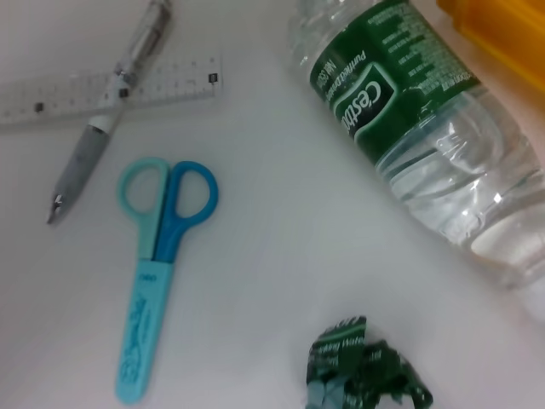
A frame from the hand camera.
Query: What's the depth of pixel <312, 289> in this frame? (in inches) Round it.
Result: The depth is 10 inches.
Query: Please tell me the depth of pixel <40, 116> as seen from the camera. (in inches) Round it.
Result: Its depth is about 11 inches.
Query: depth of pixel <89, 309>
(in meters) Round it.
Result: I'd say 0.26 meters.
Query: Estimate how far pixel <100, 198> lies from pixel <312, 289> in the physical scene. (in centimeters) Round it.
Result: Roughly 12 centimeters in a straight line.
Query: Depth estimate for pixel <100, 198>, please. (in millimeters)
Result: It's 277 millimeters away.
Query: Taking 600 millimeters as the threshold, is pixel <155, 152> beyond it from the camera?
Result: No.
